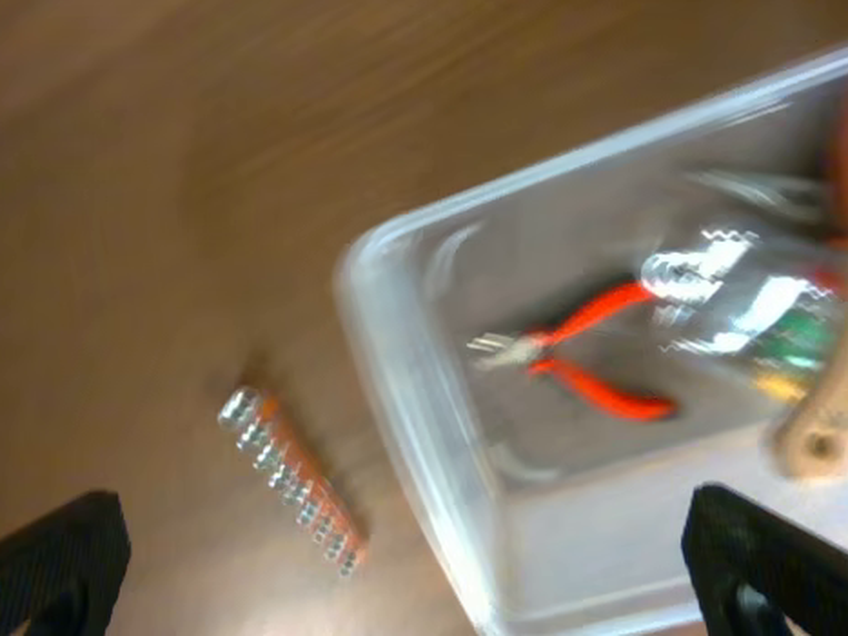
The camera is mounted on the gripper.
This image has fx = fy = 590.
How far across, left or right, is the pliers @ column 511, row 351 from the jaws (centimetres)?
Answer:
Right 5.4 centimetres
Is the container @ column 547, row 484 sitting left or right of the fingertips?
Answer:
Right
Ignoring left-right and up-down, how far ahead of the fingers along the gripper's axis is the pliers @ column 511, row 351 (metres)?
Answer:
Approximately 0.198 metres
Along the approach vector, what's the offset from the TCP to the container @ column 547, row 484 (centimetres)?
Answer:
Approximately 18.2 centimetres
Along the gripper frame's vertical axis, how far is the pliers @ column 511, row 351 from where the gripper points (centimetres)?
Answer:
Down 8.4 centimetres
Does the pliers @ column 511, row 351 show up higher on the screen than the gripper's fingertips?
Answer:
Yes
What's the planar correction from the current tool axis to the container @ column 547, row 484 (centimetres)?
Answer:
Right 7.7 centimetres, down 16.0 centimetres
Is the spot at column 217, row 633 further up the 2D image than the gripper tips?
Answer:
No
